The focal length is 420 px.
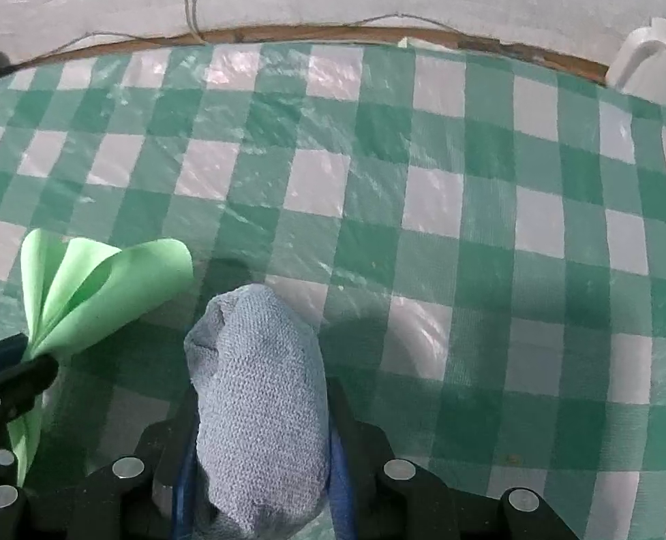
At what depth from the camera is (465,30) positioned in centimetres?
71.4

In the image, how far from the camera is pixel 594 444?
0.544 feet

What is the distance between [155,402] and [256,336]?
10.8 centimetres

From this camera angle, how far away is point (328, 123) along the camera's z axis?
0.725 ft

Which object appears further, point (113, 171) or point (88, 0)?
point (88, 0)

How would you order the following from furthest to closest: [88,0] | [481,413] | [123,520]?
[88,0] → [481,413] → [123,520]

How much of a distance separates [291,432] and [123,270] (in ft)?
0.339

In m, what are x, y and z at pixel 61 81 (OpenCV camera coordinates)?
(-0.187, -0.139, 0.233)

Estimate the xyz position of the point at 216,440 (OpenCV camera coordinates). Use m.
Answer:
(-0.025, 0.038, 0.085)

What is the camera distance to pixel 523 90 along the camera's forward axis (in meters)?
0.219

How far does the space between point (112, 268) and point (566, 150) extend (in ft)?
0.809

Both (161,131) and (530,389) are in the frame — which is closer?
(530,389)

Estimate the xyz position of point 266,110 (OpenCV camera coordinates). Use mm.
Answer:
(-35, -90, 224)

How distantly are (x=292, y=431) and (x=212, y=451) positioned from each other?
0.75 inches

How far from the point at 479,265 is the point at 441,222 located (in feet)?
0.094

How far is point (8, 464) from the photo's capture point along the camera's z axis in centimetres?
8.8

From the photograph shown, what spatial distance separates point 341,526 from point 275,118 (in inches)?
8.10

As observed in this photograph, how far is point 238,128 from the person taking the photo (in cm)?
22.3

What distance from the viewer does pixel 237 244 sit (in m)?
0.205

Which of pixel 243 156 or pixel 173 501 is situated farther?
pixel 243 156

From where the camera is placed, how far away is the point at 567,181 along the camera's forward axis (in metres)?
0.211

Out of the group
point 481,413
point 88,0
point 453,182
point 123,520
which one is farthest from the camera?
point 88,0

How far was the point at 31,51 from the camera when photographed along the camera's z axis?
76.4 cm
